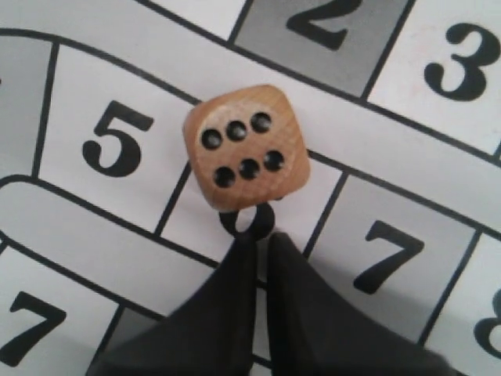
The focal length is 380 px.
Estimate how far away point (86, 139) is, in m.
0.126
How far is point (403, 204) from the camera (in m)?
0.124
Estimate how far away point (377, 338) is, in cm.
6.2
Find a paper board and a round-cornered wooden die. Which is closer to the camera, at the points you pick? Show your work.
Paper board: at (95, 236), depth ≈ 12.7 cm
Round-cornered wooden die: at (246, 150), depth ≈ 9.5 cm
Comparison: 9.5 < 12.7
Closer to the camera: round-cornered wooden die
